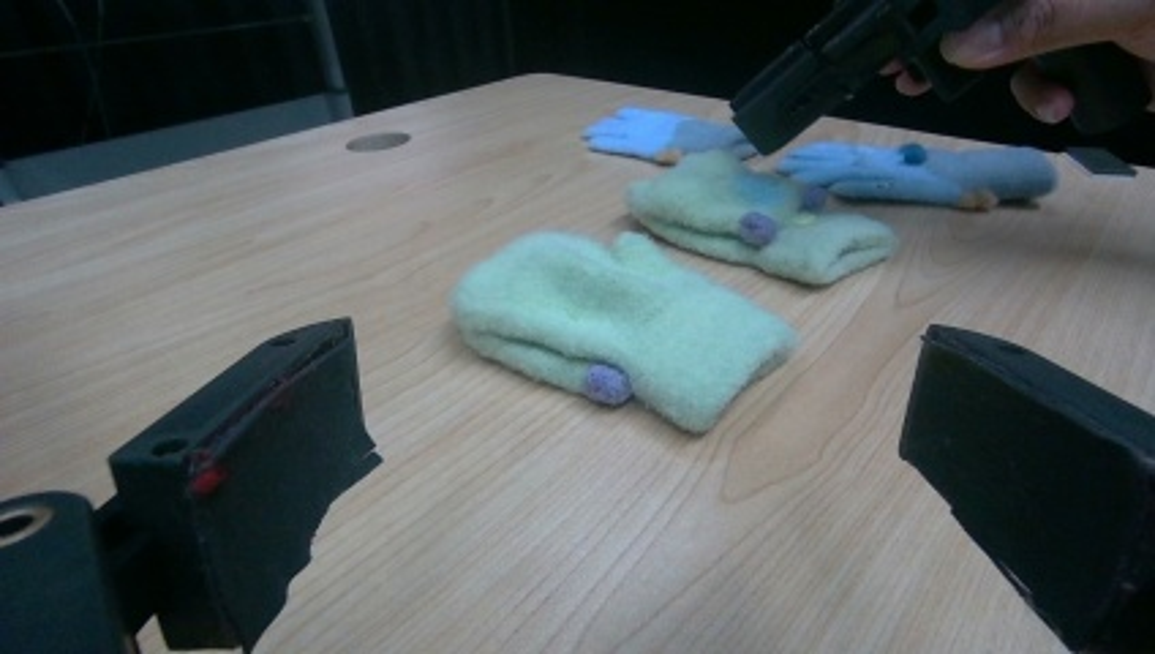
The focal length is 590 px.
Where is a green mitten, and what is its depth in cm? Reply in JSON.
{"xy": [595, 317], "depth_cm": 20.9}
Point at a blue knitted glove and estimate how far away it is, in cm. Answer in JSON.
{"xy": [911, 173], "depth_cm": 32.4}
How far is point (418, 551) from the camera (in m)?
0.152
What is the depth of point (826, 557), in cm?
14.6
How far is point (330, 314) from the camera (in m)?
0.252
